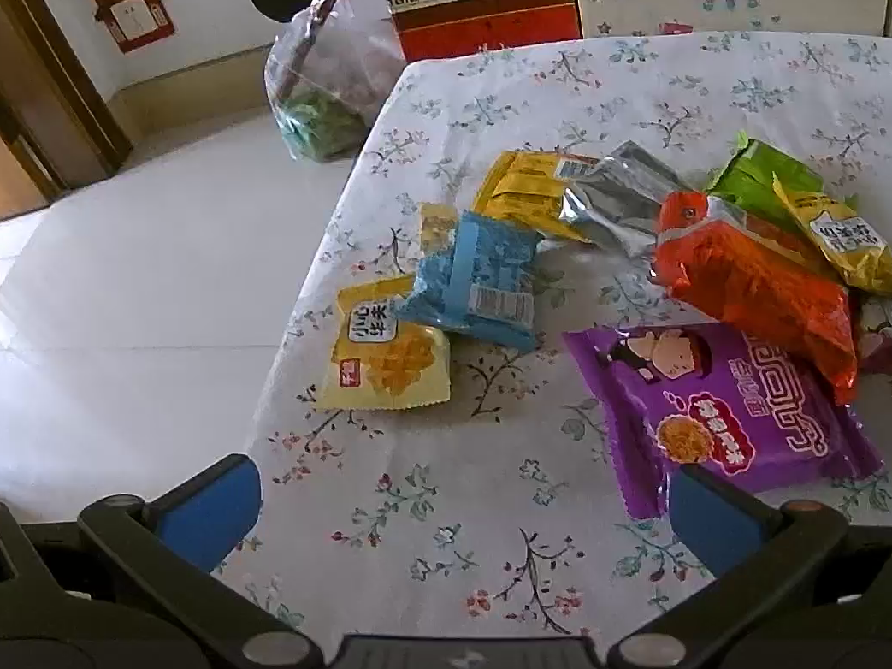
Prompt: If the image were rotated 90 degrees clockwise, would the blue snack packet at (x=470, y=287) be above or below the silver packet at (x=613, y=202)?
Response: above

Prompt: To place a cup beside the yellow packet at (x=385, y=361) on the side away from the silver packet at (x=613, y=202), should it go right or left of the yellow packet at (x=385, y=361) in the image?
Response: left

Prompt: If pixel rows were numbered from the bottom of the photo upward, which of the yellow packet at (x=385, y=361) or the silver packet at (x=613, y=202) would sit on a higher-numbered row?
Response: the silver packet

